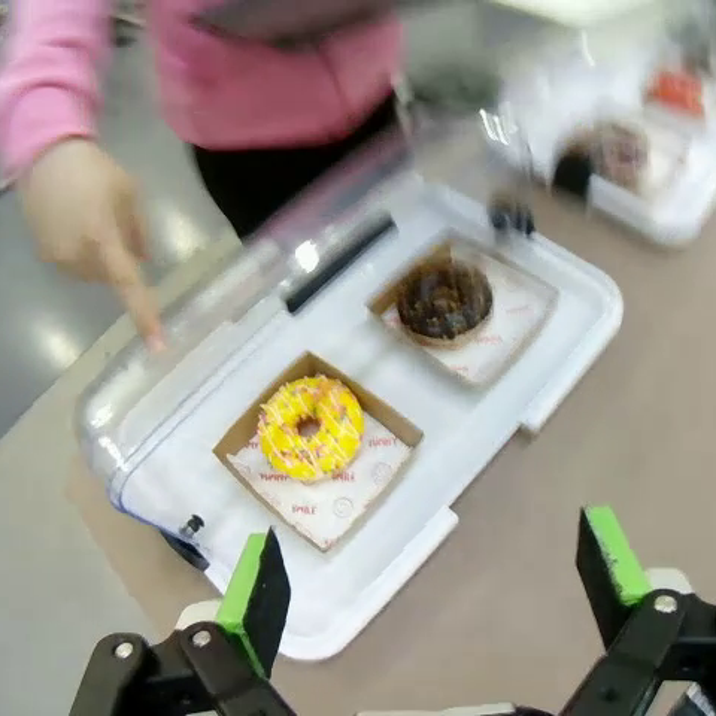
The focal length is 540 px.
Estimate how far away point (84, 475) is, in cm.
49.0
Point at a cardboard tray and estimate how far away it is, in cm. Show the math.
Pixel: (322, 510)
Edge pixels: (259, 397), (380, 499)
Apparent span = √((380 − 259)² + (499 − 397)²) = 158 px
Physical span ≈ 14.3 cm
Depth = focal length × physical span / apparent span = 540 × 14.3 / 158 = 48.9 cm
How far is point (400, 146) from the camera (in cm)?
40.5
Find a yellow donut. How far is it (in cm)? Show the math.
Pixel: (311, 421)
Edge pixels: (263, 451), (359, 403)
Apparent span = √((359 − 263)² + (451 − 403)²) = 107 px
Physical span ≈ 9.4 cm
Depth = focal length × physical span / apparent span = 540 × 9.4 / 107 = 47.4 cm
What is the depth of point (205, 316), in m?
0.345
